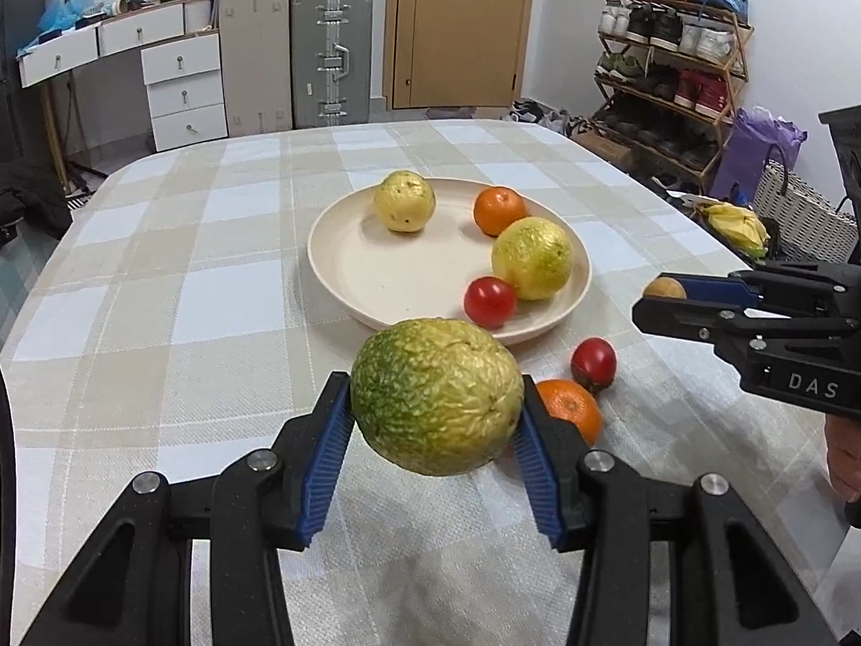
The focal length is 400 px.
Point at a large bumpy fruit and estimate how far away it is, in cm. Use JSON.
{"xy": [435, 389], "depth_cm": 9.7}
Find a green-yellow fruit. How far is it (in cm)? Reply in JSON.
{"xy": [533, 250], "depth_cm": 26.1}
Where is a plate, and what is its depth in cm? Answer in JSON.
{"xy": [387, 277], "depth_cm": 30.5}
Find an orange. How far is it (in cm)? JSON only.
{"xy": [566, 401], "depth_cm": 18.2}
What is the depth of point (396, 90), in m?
2.338
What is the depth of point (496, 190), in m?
0.349
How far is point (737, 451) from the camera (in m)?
0.189
